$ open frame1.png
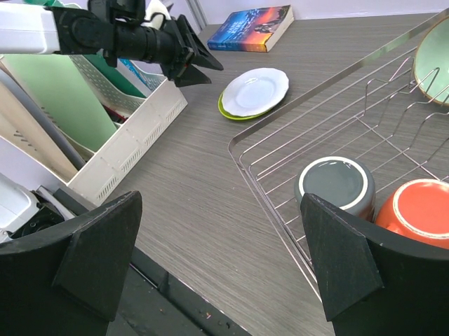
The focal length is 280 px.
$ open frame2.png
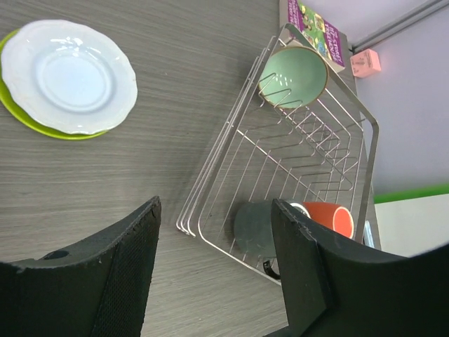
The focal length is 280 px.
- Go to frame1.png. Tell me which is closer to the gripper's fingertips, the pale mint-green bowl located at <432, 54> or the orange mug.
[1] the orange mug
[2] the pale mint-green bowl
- 1
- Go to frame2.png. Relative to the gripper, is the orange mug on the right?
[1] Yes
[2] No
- 1
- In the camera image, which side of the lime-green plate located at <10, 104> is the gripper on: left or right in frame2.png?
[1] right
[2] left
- 1
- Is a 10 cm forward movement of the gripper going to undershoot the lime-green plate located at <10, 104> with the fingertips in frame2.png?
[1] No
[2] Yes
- 2
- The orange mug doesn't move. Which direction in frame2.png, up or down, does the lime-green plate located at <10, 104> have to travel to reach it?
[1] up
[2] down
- 2
